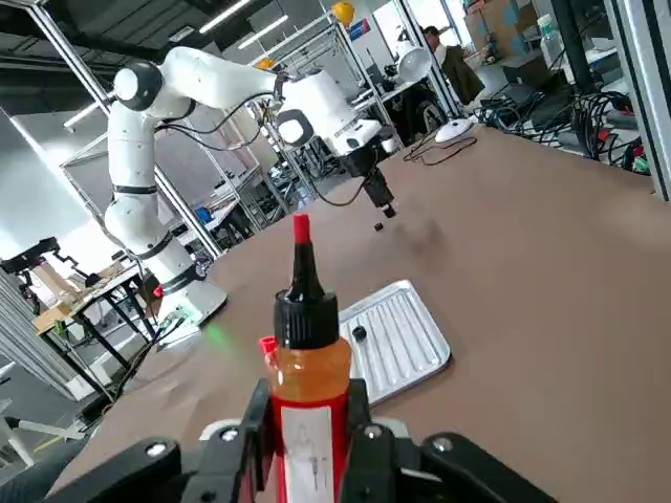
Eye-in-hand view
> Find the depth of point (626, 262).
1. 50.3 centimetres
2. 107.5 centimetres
1
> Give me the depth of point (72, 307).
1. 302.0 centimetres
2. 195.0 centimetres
1
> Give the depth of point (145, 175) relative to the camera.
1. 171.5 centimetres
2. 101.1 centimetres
2
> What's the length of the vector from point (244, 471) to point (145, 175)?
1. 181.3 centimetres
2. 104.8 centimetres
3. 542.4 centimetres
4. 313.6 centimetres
2
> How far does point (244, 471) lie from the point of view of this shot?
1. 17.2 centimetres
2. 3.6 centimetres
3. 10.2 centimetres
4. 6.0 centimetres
3
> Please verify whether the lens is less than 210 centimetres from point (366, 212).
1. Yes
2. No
1
